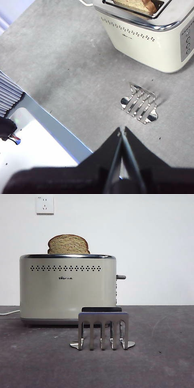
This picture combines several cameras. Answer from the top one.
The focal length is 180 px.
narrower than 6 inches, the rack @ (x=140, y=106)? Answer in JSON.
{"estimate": true}
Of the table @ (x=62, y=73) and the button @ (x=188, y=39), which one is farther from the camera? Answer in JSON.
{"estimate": "table"}
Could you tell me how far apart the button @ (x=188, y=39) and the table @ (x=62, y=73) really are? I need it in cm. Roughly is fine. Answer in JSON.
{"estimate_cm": 42}
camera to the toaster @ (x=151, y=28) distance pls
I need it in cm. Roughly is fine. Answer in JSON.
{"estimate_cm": 36}
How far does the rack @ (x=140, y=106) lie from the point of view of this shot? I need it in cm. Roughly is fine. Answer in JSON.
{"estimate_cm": 49}
